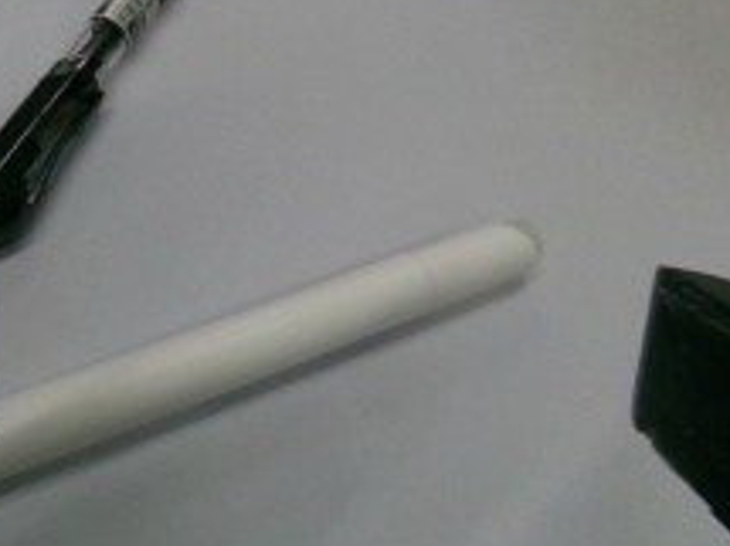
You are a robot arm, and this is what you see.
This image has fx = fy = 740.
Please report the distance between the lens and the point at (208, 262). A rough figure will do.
About 0.15 m from the camera.
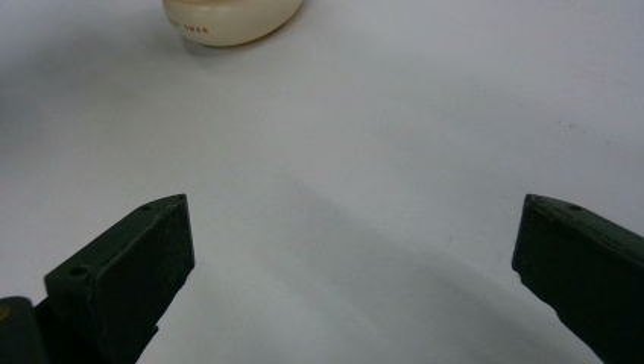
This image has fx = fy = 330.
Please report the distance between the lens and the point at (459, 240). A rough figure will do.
About 0.13 m from the camera.
